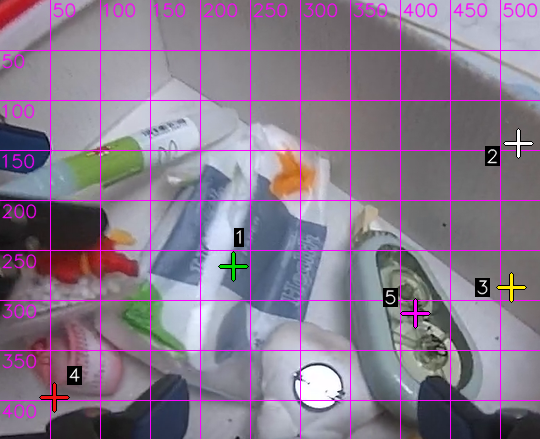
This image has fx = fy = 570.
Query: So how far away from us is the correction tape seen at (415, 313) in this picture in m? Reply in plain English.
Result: The camera is 0.218 meters from the correction tape seen at (415, 313).
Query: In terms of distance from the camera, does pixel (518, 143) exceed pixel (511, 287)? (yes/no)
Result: No
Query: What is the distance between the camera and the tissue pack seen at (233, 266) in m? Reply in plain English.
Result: 0.222 meters, roughly.
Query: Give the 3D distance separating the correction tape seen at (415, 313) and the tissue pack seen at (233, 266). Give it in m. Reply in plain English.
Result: Best guess: 0.074 meters.
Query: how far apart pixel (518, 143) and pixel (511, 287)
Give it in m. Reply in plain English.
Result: Roughly 0.077 meters.
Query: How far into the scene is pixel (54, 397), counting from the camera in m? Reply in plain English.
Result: Estimated at 0.234 meters.
